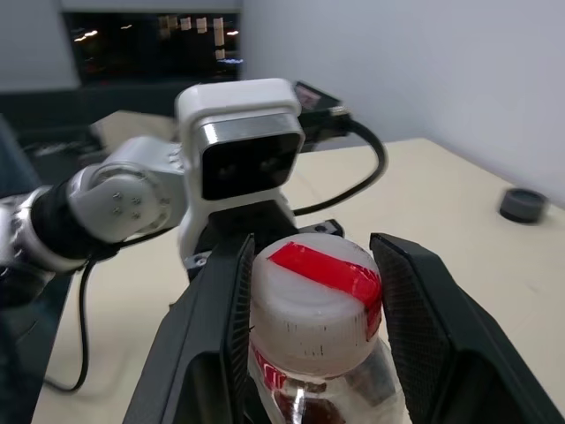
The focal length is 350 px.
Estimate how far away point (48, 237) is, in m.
0.231
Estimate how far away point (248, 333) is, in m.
0.080
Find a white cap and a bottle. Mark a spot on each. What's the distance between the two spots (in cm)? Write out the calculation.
White cap: at (314, 322), depth ≈ 7.9 cm
Bottle: at (322, 367), depth ≈ 8.5 cm
Offset in the image plane ≈ 1.3 cm
Depth offset = 8.5 - 7.9 = 0.6 cm
Total distance = √(offset in the image plane² + depth offset²) = √(1.3² + 0.6²) = 1.4 cm
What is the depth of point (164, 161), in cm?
22.1
